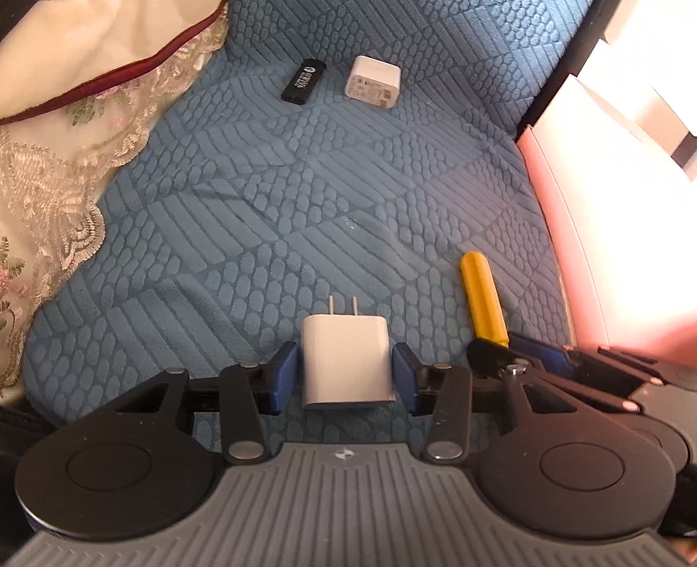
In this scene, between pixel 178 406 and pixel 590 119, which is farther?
pixel 590 119

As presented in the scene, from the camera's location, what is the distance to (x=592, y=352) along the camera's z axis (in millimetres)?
153

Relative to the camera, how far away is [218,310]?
6.72 inches

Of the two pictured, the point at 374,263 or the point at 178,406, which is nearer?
the point at 178,406

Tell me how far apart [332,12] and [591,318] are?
0.367 meters

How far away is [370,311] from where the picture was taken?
0.194 metres

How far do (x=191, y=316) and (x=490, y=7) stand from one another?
37.3cm

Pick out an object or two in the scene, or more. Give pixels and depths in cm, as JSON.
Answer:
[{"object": "pale pink box wall", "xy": [617, 241], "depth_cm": 20.0}, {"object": "white square adapter", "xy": [373, 82], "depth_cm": 27.8}, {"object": "blue textured cushion", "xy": [302, 205], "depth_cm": 21.7}, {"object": "black USB stick", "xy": [303, 80], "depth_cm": 27.6}, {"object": "white plug charger", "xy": [346, 360], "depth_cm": 14.3}]

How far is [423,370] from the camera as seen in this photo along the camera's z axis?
0.112 metres

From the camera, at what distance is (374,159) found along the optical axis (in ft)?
0.847

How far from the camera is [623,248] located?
0.194 meters

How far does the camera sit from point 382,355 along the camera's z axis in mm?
148

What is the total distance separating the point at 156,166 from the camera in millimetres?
200

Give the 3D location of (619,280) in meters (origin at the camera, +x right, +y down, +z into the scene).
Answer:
(0.208, 0.000, 0.196)

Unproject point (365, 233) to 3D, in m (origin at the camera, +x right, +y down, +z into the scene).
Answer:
(0.011, -0.033, 0.220)

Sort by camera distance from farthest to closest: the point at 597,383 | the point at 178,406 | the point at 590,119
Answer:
the point at 590,119, the point at 597,383, the point at 178,406

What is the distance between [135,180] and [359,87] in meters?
0.218

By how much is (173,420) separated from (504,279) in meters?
0.234
